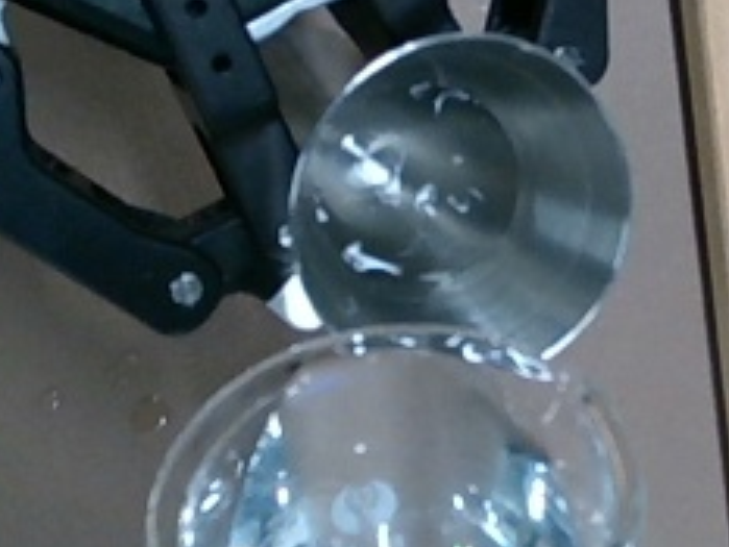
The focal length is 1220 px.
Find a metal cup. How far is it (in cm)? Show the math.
Location: (458, 198)
Endpoints: (298, 164), (630, 210)
Size in pixels = sqrt((630 - 298)**2 + (210 - 164)**2) = 335 px
Physical size ~ 4.6 cm
Distance from the camera = focal length * physical size / size in pixels = 1220 * 4.6 / 335 = 16.8 cm
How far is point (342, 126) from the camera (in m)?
0.165
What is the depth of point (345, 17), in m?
0.173
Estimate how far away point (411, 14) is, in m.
0.164
